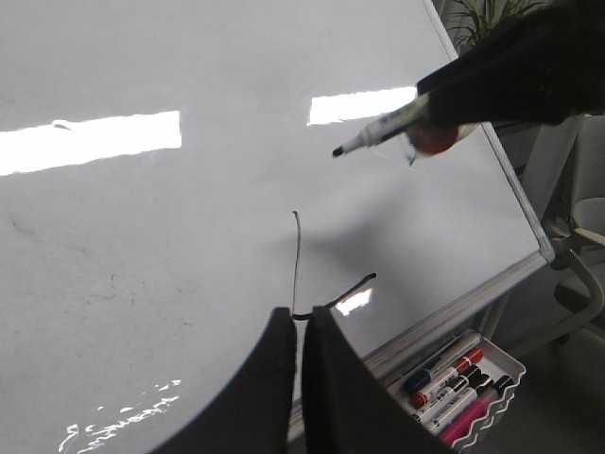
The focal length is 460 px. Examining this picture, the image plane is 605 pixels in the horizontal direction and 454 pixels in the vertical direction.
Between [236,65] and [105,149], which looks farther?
[236,65]

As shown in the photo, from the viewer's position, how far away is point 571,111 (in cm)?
25.9

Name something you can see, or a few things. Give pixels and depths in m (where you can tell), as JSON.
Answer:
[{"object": "chair", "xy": [581, 274]}, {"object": "plant", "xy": [482, 14]}, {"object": "board", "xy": [142, 246], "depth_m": 0.262}, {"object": "white tray", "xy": [501, 364], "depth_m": 0.601}]

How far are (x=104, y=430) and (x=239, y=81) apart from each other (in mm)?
237

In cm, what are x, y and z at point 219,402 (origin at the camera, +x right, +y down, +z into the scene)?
(-1.3, 3.0, 7.3)

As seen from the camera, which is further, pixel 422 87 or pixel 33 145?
pixel 422 87

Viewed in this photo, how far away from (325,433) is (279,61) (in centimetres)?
34.4

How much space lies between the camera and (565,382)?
63.49 inches

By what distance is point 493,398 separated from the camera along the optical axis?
1.792 ft

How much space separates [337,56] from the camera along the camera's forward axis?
1.393ft

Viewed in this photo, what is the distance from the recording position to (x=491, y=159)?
0.54 m

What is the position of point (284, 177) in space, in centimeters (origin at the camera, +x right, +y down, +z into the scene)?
(-1.4, -2.3, 34.2)

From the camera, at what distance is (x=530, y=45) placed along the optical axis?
0.25 metres

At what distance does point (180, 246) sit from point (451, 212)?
29.0 centimetres

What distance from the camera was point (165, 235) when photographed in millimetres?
272

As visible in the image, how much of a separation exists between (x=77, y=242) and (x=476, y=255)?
1.208ft

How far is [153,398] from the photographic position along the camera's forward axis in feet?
0.78
